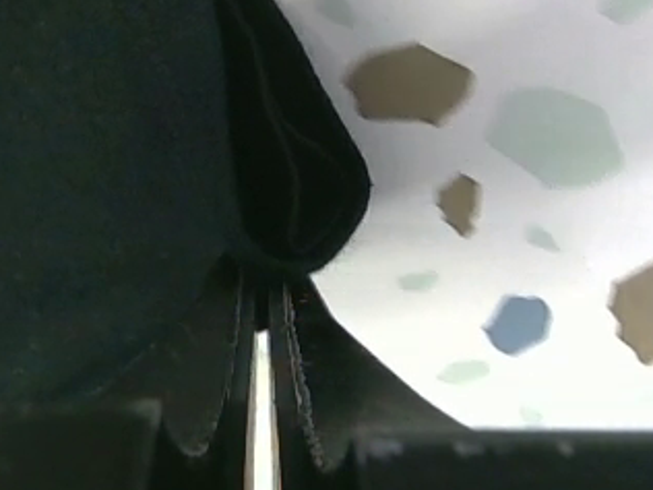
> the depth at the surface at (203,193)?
around 6.1 inches
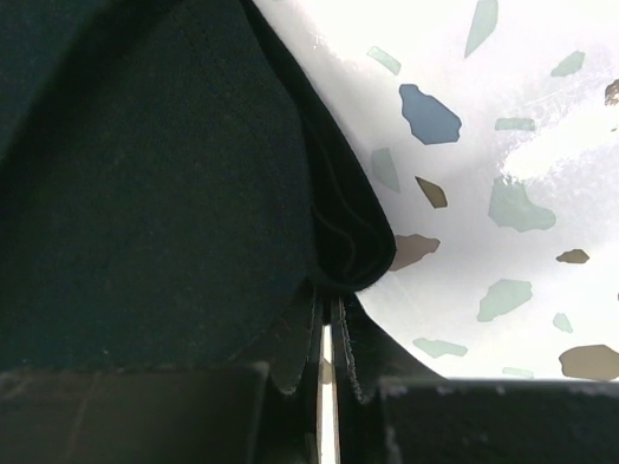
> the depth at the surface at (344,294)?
around 5.0 inches
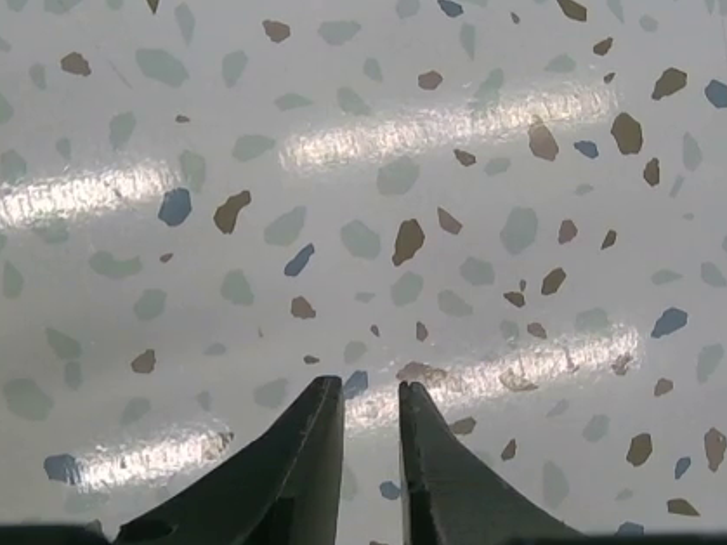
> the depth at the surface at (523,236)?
around 11.5 inches
